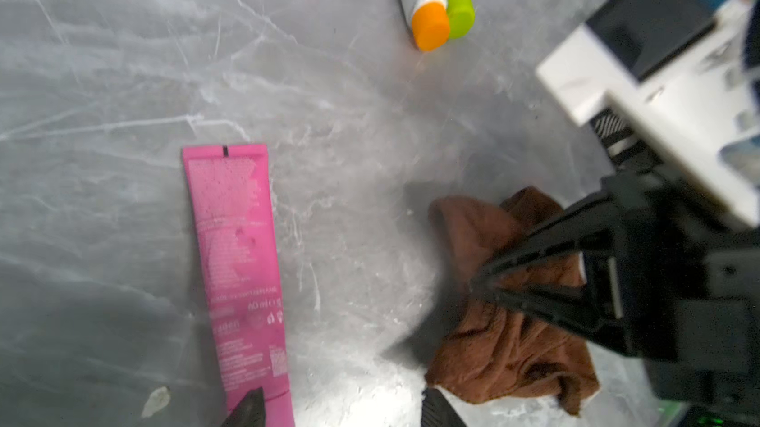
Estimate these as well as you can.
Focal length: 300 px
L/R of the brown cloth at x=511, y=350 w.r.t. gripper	Right.
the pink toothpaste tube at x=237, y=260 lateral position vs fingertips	Left: 2.3 in.
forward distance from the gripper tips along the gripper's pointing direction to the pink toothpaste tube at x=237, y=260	2.7 in.
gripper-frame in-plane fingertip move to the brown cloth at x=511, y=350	Right: 3.7 in, down: 2.0 in.
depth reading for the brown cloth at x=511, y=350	7.1 in.
